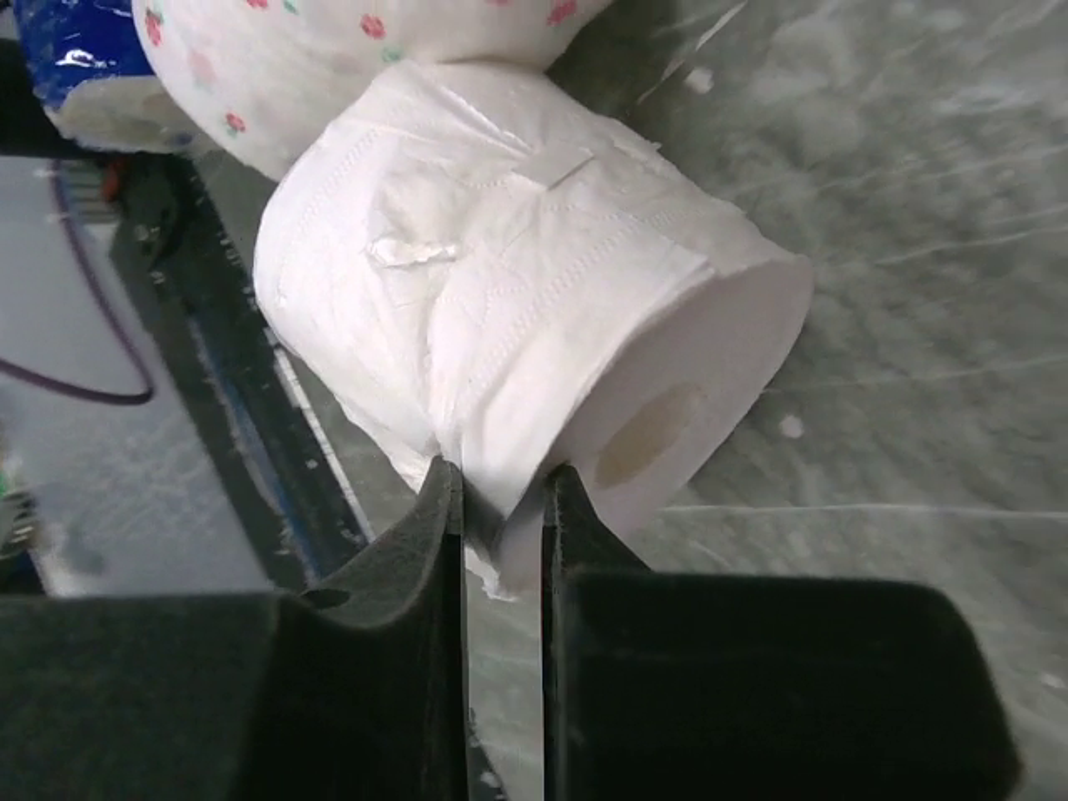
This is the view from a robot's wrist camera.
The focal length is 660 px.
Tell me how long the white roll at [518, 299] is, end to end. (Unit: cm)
Roughly 13.4 cm at its longest.
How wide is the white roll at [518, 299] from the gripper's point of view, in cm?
I'd say 9.6 cm.
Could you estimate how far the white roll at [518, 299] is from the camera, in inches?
The white roll at [518, 299] sits about 5.0 in away.
